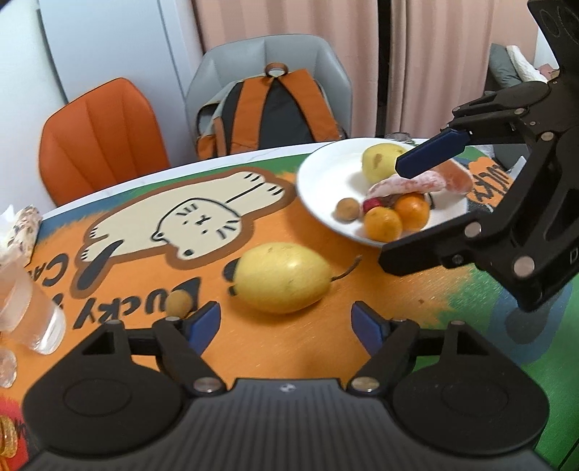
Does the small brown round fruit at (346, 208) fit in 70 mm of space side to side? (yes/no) yes
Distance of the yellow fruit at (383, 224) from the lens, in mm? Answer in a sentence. The yellow fruit at (383, 224) has a depth from the camera of 252 mm.
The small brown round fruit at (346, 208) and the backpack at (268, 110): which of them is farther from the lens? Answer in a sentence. In this photo, of the small brown round fruit at (346, 208) and the backpack at (268, 110), the more distant one is the backpack.
